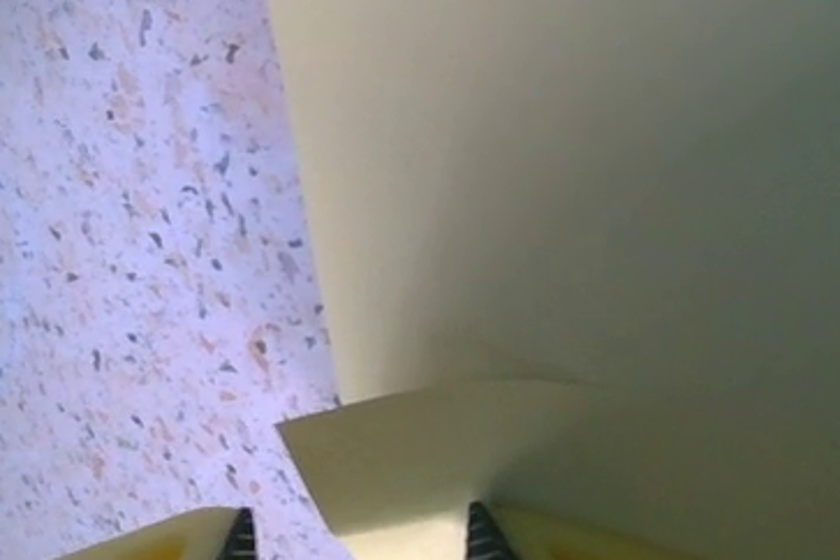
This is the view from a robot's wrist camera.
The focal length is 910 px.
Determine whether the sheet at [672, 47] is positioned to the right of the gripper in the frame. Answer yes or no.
Yes.
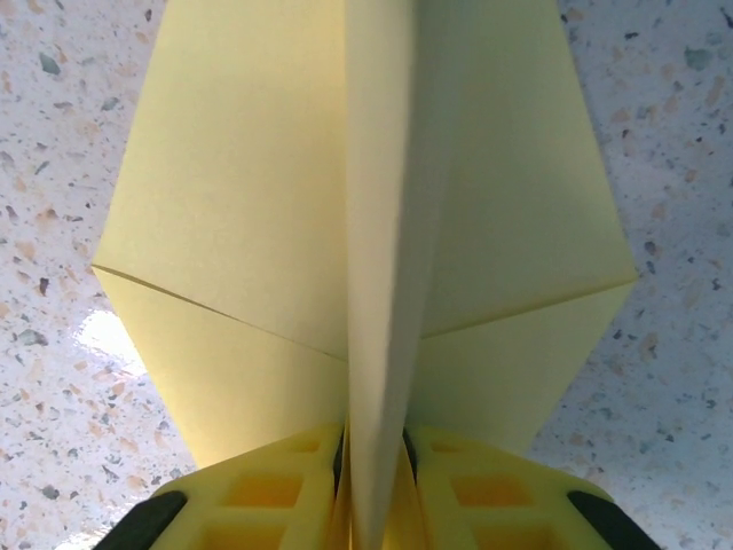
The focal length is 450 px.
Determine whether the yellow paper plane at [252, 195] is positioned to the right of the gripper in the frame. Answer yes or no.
No.
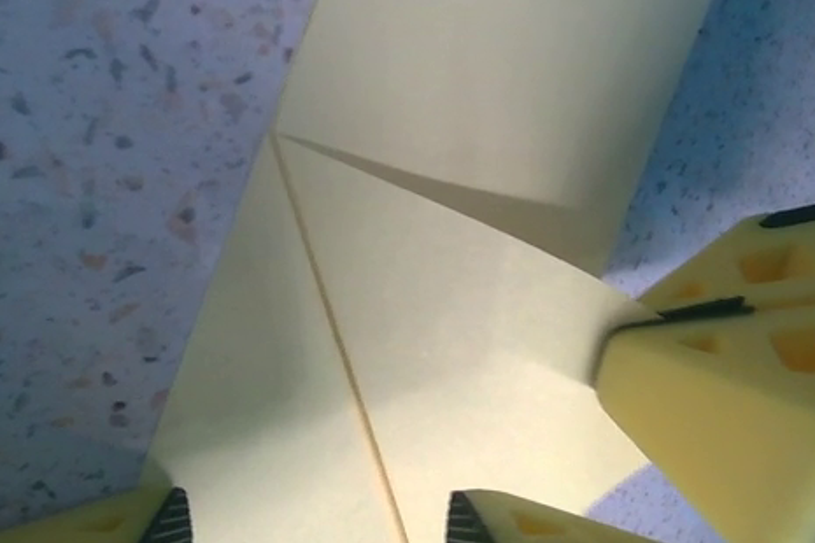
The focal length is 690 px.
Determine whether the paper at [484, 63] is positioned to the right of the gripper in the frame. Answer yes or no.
Yes.
